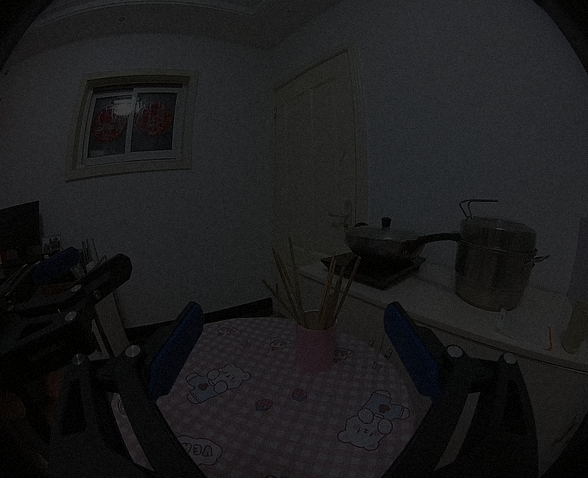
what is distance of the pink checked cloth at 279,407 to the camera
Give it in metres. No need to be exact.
Roughly 0.3 meters from the viewpoint.
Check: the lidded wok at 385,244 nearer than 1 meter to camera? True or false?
True
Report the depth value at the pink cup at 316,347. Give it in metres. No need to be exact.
It's 0.4 meters away.
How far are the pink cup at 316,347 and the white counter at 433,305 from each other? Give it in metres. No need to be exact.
It comes to 0.4 meters.
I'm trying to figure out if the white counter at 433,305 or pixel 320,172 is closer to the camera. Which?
The white counter at 433,305 is nearer the lens.
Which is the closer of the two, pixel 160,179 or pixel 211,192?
Should be pixel 160,179.
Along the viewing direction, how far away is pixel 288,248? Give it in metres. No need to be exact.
Maybe 1.8 meters.
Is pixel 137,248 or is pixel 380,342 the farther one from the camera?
Pixel 137,248, by depth.
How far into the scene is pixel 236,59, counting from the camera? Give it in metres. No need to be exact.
Looks like 1.5 meters.
